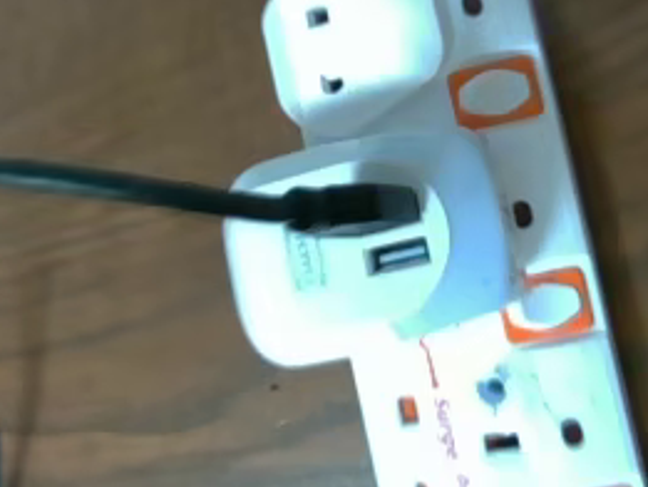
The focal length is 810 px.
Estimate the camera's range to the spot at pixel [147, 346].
10.7 inches
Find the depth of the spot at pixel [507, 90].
7.9 inches
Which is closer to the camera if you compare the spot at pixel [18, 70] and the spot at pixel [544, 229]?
the spot at pixel [544, 229]
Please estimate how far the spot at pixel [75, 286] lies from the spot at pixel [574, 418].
6.8 inches
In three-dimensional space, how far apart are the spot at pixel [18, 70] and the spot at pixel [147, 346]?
4.4 inches
